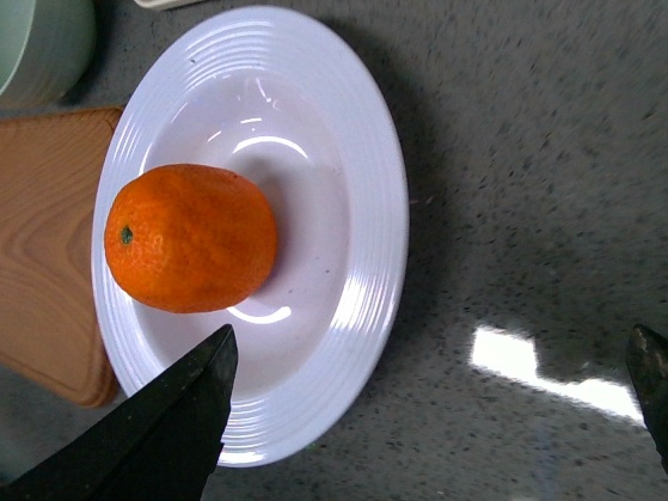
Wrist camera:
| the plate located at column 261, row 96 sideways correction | 0.07 metres left |
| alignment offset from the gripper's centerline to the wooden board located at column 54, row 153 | 0.27 metres left, then 0.06 metres down |
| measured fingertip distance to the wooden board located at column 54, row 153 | 0.39 metres |
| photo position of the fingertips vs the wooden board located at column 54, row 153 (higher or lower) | lower |
